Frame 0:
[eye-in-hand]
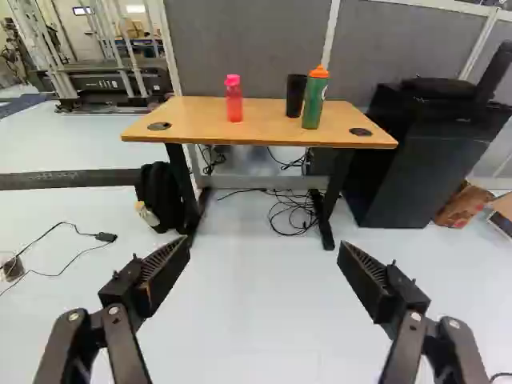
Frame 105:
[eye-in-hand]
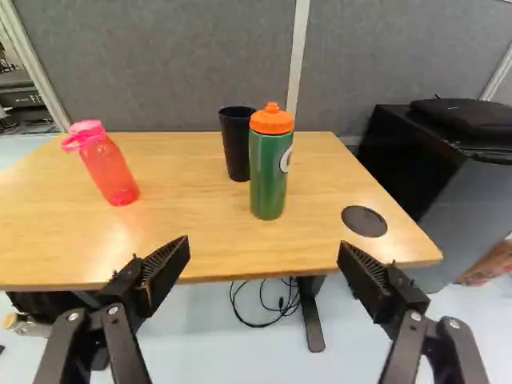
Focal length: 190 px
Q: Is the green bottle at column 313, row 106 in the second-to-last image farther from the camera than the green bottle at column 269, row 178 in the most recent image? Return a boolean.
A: true
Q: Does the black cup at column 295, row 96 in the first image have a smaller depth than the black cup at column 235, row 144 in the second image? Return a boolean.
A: false
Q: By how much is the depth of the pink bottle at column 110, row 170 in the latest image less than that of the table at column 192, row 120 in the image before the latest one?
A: 19.2 inches
